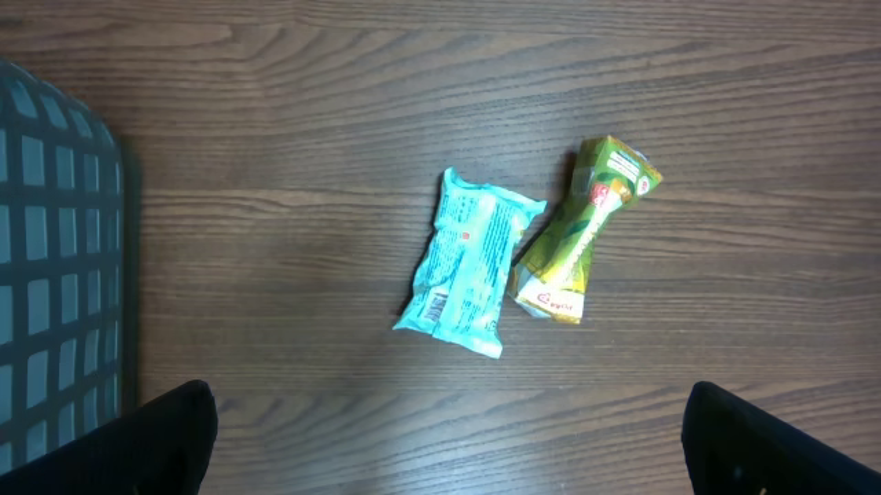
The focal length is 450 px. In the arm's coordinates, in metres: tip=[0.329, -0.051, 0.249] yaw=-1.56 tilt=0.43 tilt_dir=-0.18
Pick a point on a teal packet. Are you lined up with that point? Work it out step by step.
Teal packet: at (485, 217)
Where the gripper would land: (412, 283)
Gap right in the image ≈ 0.052 m
Gap up in the image ≈ 0.049 m
Image right, in the arm's axes = (cos(yaw), sin(yaw)) = (cos(-1.56), sin(-1.56)) = (0.011, -1.000)
Image up, in the arm's axes = (-sin(yaw), cos(yaw)) = (1.000, 0.011)
Move = gap right × image right + gap up × image up = 0.052 × (0.011, -1.000) + 0.049 × (1.000, 0.011) = (0.050, -0.051) m
New position = tip + move = (0.329, -0.051) + (0.050, -0.051) = (0.379, -0.102) m
Distance to move = √(0.050² + (-0.051)²) = 0.071 m
Lined up (within 0.02 m)? 0.071 ≥ 0.02, so no
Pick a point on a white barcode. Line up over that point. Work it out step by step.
White barcode: at (438, 301)
Where the gripper would land: (412, 283)
Gap right in the image ≈ 0.019 m
Gap up in the image ≈ -0.012 m
Image right, in the arm's axes = (cos(yaw), sin(yaw)) = (cos(-1.56), sin(-1.56)) = (0.011, -1.000)
Image up, in the arm's axes = (-sin(yaw), cos(yaw)) = (1.000, 0.011)
Move = gap right × image right + gap up × image up = 0.019 × (0.011, -1.000) + (-0.012) × (1.000, 0.011) = (-0.012, -0.019) m
New position = tip + move = (0.329, -0.051) + (-0.012, -0.019) = (0.317, -0.070) m
Distance to move = √((-0.012)² + (-0.019)²) = 0.022 m
Lined up before the move (within 0.02 m)? 0.022 ≥ 0.02, so no
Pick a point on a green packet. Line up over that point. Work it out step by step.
Green packet: at (616, 178)
Where the gripper would land: (412, 283)
Gap right in the image ≈ 0.132 m
Gap up in the image ≈ 0.076 m
Image right, in the arm's axes = (cos(yaw), sin(yaw)) = (cos(-1.56), sin(-1.56)) = (0.011, -1.000)
Image up, in the arm's axes = (-sin(yaw), cos(yaw)) = (1.000, 0.011)
Move = gap right × image right + gap up × image up = 0.132 × (0.011, -1.000) + 0.076 × (1.000, 0.011) = (0.077, -0.131) m
New position = tip + move = (0.329, -0.051) + (0.077, -0.131) = (0.406, -0.182) m
Distance to move = √(0.077² + (-0.131)²) = 0.152 m
Lined up before the move (within 0.02 m)? 0.152 ≥ 0.02, so no
